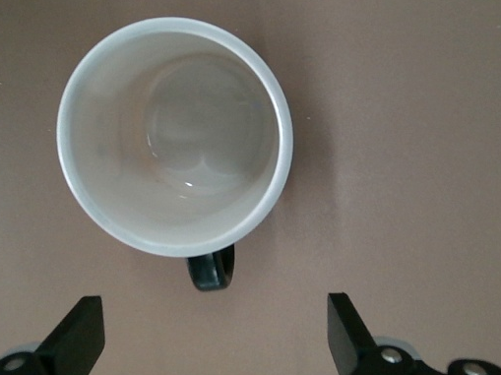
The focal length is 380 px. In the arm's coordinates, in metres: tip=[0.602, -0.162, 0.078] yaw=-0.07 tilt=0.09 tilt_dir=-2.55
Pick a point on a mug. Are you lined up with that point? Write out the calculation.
Mug: pixel (175, 134)
Going straight down, the gripper lands at: (220, 283)
Error right in the image ≈ -0.035 m
Error up in the image ≈ 0.064 m
Image right, in the arm's axes = (cos(yaw), sin(yaw)) = (cos(-0.07), sin(-0.07)) = (0.998, -0.070)
Image up, in the arm's axes = (-sin(yaw), cos(yaw)) = (0.070, 0.998)
Move = error right × image right + error up × image up = -0.035 × (0.998, -0.070) + 0.064 × (0.070, 0.998) = (-0.030, 0.066) m
Goal = tip + move = (0.602, -0.162) + (-0.030, 0.066) = (0.572, -0.096) m
Distance to move = √((-0.030)² + 0.066²) = 0.072 m
Lined up (within 0.02 m)? 0.072 ≥ 0.02, so no
